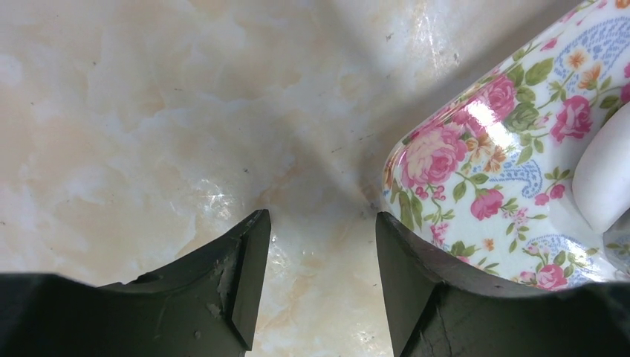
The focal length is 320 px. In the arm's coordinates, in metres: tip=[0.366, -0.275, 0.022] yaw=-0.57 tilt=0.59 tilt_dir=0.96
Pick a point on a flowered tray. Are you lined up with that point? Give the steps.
Flowered tray: pixel (480, 166)
Spot straight below the gripper: (320, 216)
Gap right in the image ≈ 0.072 m
Gap up in the image ≈ 0.025 m
Image right, in the arm's axes = (cos(yaw), sin(yaw)) = (cos(-0.57), sin(-0.57)) = (0.842, -0.540)
Image up, in the arm's axes = (-sin(yaw), cos(yaw)) = (0.540, 0.842)
Move = gap right × image right + gap up × image up = 0.072 × (0.842, -0.540) + 0.025 × (0.540, 0.842) = (0.074, -0.018) m
New position = tip + move = (0.366, -0.275) + (0.074, -0.018) = (0.440, -0.293) m
Length of the move = √(0.074² + (-0.018)²) = 0.076 m
Lined up (within 0.02 m)? 0.076 ≥ 0.02, so no
